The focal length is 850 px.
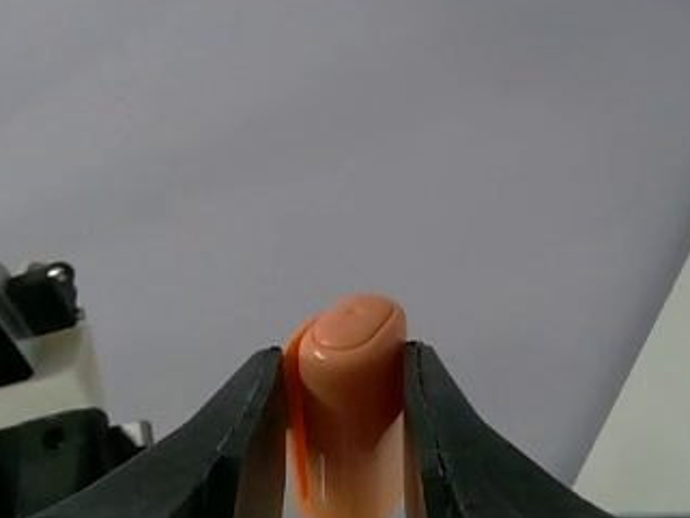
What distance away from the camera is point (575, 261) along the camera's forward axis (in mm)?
708

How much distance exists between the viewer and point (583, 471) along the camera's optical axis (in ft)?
2.35

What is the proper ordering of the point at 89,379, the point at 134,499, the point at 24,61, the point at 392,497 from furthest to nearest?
the point at 24,61, the point at 89,379, the point at 392,497, the point at 134,499

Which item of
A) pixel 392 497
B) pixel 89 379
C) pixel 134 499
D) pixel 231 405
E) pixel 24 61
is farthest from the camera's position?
pixel 24 61

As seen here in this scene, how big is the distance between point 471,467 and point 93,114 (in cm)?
65.1

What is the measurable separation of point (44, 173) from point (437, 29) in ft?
1.11

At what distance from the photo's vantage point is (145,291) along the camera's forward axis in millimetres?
715

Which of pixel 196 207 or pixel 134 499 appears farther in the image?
pixel 196 207

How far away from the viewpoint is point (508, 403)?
0.73 m

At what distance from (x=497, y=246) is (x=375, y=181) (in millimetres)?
116

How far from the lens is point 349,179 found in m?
0.70

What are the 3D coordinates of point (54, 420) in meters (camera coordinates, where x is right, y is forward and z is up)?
(-0.093, 0.276, -0.052)

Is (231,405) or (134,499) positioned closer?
(134,499)

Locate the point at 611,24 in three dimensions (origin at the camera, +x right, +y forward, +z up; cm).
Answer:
(21.5, 67.7, 18.9)

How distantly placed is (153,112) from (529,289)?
342 millimetres

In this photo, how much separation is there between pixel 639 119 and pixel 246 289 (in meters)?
0.35

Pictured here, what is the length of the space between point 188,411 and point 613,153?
1.373 ft

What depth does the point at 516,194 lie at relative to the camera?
0.70 metres

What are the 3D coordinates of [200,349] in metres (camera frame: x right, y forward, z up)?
(-0.122, 0.726, -0.077)

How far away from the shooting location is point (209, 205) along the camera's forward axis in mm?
707

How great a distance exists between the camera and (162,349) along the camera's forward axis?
0.72 metres

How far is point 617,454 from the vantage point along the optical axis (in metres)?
0.66

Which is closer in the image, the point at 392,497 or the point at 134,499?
the point at 134,499
